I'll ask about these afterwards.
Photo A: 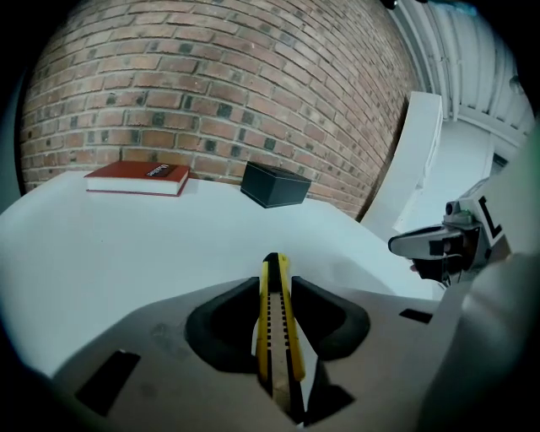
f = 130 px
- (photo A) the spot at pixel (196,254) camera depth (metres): 0.143
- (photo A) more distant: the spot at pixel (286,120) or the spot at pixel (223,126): spot at pixel (286,120)
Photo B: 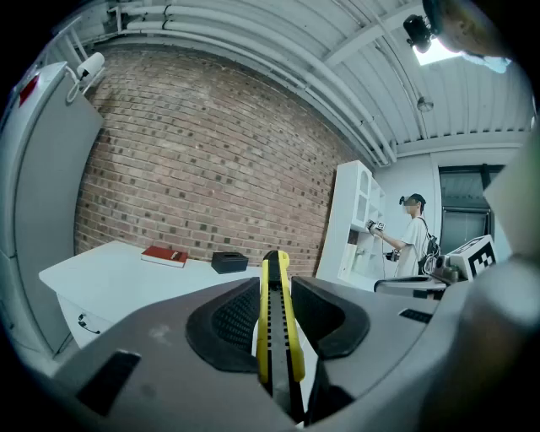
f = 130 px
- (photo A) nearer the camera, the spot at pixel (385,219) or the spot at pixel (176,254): spot at pixel (176,254)
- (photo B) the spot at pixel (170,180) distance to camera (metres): 0.654
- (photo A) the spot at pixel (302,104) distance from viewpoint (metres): 0.373
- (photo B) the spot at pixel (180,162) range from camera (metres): 0.676
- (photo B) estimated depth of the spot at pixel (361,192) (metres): 1.084
